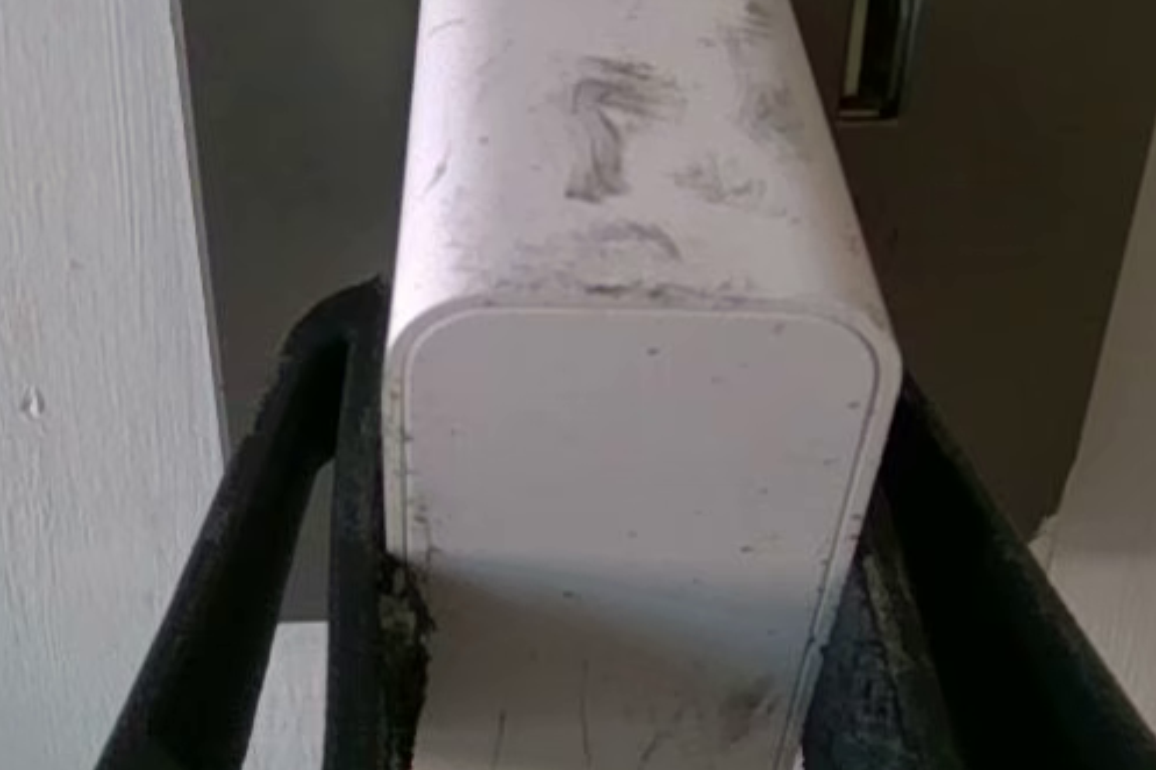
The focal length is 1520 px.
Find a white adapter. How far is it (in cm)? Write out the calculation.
Pixel: (643, 343)
Endpoints: (384, 394), (888, 413)
Size in the image = √((888 − 384)² + (413 − 394)²) = 504 px
True size ≈ 3.0 cm
Depth = focal length × true size / size in the image = 1520 × 3.0 / 504 = 9.0 cm
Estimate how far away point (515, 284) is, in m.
0.09
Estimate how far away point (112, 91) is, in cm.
13.8
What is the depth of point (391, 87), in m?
0.13
